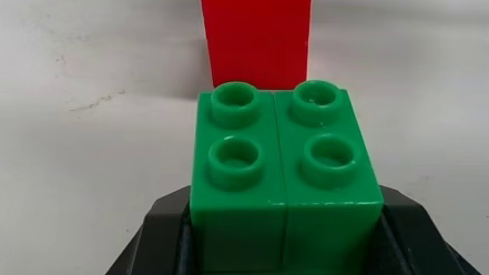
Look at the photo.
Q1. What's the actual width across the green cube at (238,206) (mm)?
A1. 16 mm

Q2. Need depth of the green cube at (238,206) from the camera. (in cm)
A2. 7.3 cm

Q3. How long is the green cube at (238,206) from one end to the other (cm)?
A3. 3.9 cm

